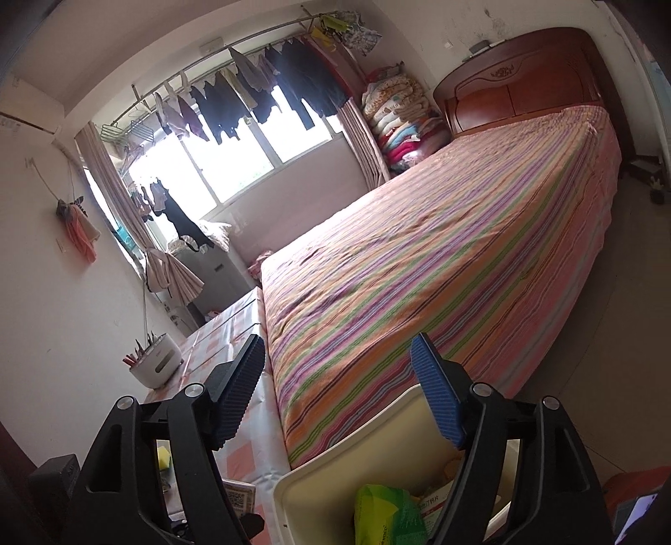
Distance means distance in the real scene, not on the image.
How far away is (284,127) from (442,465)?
120.72 inches

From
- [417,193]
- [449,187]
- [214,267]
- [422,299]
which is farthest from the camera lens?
[214,267]

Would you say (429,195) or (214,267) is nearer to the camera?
(429,195)

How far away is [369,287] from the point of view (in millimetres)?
478

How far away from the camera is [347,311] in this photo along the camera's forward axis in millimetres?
452

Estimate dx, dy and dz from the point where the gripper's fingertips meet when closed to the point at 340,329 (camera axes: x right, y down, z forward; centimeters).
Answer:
(0.5, 5.3, 29.0)

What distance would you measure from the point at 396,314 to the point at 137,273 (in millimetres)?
1830

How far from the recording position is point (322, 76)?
1933mm

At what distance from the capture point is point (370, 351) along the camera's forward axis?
0.335 m

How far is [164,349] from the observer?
27.97 inches

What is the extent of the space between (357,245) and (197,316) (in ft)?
6.110

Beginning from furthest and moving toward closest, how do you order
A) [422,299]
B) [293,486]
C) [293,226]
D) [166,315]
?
[293,226], [166,315], [422,299], [293,486]

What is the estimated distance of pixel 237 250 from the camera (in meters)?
2.613

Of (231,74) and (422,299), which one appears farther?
(231,74)

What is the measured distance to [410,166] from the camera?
233.4 cm

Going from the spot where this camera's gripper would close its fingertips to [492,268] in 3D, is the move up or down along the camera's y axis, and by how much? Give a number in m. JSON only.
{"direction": "up", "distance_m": 0.047}

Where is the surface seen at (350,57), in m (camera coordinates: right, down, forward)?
(0.170, -2.702, 2.362)

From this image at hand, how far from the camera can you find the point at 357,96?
2.410m

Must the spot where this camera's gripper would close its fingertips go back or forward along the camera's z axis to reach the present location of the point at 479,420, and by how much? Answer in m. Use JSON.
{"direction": "back", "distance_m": 0.071}

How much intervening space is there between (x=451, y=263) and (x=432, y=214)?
0.281 m

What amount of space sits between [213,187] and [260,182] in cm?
52.0

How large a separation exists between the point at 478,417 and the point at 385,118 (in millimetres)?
2732

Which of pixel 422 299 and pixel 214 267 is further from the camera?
pixel 214 267

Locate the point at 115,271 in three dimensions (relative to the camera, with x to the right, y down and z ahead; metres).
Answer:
(-1.372, -0.023, 1.154)

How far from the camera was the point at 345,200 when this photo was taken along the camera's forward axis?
2852mm

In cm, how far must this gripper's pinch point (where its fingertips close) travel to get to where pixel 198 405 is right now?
7.8

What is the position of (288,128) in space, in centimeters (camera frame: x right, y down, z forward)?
(-54.7, -165.8, 254.9)
